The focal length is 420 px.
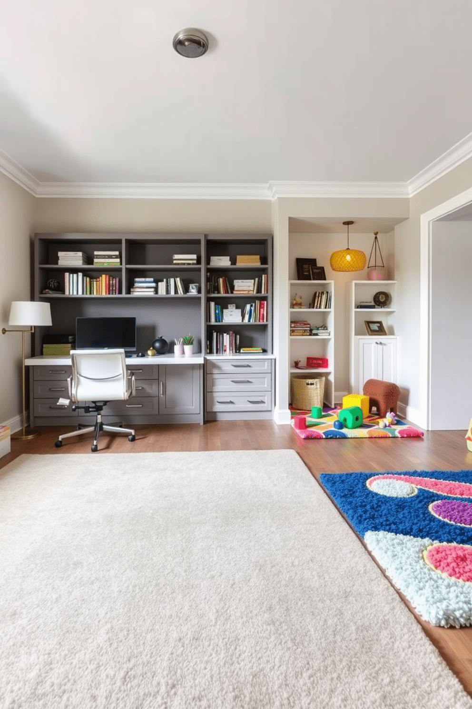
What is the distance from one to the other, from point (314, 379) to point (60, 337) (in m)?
3.01

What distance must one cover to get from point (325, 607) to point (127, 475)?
182 cm

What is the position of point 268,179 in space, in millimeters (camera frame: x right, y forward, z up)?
(355, 4555, 1899)

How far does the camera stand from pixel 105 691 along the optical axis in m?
1.17

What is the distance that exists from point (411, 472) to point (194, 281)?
318 centimetres

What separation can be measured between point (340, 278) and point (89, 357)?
349cm

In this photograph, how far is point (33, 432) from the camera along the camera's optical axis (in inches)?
167

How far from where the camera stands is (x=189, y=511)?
237cm

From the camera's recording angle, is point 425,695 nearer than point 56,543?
Yes

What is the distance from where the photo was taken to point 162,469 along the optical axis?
3.11 m

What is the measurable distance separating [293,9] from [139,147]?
6.48ft

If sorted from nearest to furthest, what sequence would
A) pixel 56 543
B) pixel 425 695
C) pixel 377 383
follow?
pixel 425 695, pixel 56 543, pixel 377 383

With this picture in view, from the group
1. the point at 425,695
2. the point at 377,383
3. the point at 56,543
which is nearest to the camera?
the point at 425,695

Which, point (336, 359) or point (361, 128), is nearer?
point (361, 128)

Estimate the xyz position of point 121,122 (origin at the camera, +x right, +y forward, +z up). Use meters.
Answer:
(-0.88, 3.23, 1.79)

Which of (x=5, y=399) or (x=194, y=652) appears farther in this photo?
(x=5, y=399)

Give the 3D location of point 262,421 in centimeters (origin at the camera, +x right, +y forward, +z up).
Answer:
(29, 467, -75)

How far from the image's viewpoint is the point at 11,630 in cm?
141

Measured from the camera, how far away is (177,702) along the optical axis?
1.13 m

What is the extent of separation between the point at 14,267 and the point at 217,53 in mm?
2942

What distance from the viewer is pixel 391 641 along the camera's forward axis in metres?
1.36

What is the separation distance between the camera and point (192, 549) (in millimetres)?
1941

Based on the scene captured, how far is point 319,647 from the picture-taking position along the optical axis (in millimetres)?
1333
